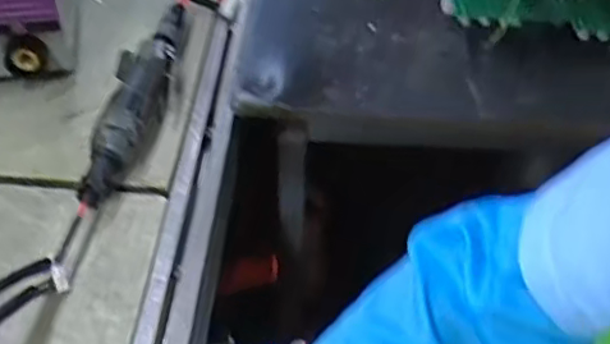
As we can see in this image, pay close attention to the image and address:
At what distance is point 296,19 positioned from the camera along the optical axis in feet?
2.528

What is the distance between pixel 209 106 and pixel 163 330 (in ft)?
0.806

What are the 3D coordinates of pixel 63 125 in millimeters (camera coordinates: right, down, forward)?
(-217, -41, 639)

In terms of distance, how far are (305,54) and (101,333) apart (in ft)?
1.144

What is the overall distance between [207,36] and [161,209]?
0.741ft

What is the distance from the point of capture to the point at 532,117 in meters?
0.646

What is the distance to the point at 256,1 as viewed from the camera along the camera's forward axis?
80.7 centimetres

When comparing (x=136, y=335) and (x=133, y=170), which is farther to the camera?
(x=133, y=170)

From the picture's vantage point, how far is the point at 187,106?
66.7 centimetres

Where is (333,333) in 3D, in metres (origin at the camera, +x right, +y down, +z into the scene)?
(0.015, 0.088, 0.384)

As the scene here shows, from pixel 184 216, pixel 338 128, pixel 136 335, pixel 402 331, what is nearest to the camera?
pixel 402 331

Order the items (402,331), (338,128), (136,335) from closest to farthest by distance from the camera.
1. (402,331)
2. (136,335)
3. (338,128)

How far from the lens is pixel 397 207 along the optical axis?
108.4 cm

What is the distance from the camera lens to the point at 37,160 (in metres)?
0.608

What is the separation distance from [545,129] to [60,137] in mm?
443

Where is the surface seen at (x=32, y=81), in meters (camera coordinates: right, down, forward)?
(-0.254, -0.085, 0.667)

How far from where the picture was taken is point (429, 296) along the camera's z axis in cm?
37.8

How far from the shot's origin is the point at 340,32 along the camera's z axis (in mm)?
734

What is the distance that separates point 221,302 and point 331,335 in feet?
2.190

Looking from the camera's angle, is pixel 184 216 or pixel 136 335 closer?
pixel 136 335

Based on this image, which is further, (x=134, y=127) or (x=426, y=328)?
(x=134, y=127)

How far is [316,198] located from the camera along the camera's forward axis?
1068 millimetres

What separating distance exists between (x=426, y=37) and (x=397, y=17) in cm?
4.5
